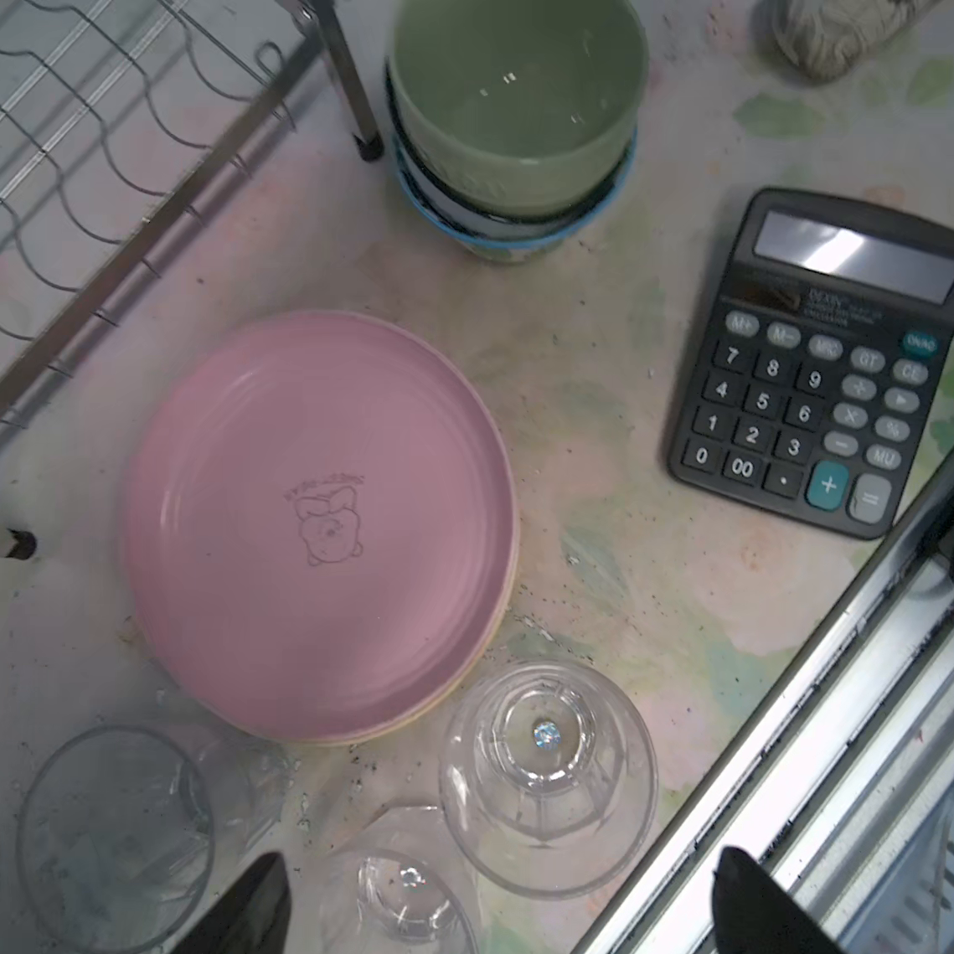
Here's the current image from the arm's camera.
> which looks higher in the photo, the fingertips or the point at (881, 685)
the point at (881, 685)
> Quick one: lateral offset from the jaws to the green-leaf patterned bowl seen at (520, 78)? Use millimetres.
15 right
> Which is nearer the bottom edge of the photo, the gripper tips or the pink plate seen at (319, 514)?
the gripper tips
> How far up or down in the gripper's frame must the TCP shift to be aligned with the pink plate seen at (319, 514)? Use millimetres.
34 down
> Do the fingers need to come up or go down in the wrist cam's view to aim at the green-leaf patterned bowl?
up
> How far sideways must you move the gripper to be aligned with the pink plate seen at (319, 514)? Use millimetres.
93 left
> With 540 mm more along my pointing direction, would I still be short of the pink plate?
no
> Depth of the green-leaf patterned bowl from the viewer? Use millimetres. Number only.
270
